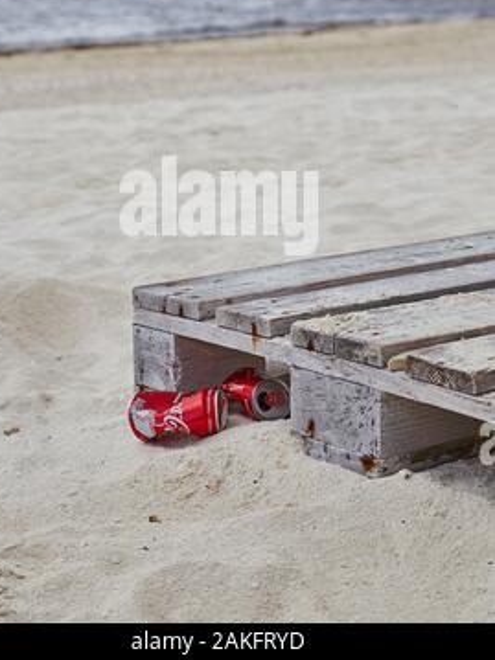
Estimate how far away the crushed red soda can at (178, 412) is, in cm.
327.0
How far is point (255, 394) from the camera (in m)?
3.312
